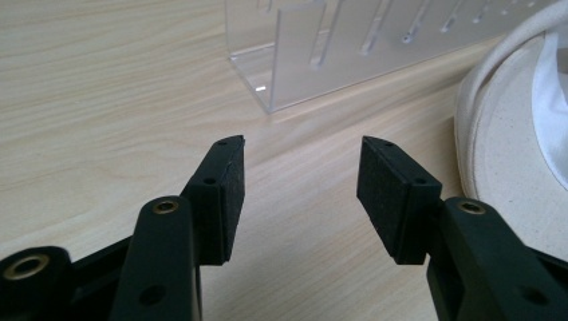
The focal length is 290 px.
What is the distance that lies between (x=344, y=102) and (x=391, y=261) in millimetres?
109

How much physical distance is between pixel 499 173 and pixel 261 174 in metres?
0.12

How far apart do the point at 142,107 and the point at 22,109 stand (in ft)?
0.21

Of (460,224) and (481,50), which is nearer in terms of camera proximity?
(460,224)

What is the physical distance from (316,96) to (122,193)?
13.1 centimetres

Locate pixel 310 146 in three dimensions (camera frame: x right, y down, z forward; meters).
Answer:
(0.017, -0.008, 0.175)

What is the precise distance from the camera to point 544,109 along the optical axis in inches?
6.58

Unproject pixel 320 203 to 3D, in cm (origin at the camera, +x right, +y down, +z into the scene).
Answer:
(2.0, 2.3, 15.3)

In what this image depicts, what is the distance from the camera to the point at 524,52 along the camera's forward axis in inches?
6.39

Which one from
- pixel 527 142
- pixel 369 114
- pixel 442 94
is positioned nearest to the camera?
pixel 527 142

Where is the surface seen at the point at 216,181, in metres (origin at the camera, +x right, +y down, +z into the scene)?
(-0.018, 0.006, 0.077)

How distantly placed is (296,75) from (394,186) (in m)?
0.11

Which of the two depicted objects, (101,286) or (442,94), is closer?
(101,286)

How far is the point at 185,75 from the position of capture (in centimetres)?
19.8

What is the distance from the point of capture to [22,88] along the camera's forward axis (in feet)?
0.57

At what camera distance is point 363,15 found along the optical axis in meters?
0.16

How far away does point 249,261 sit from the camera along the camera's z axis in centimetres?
13.2

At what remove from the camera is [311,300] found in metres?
0.12

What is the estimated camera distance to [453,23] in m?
0.21

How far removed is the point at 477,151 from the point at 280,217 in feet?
0.34

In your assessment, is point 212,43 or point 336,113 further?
point 212,43

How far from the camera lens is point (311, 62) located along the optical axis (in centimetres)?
16.8

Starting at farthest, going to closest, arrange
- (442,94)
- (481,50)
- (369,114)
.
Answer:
(481,50) → (442,94) → (369,114)
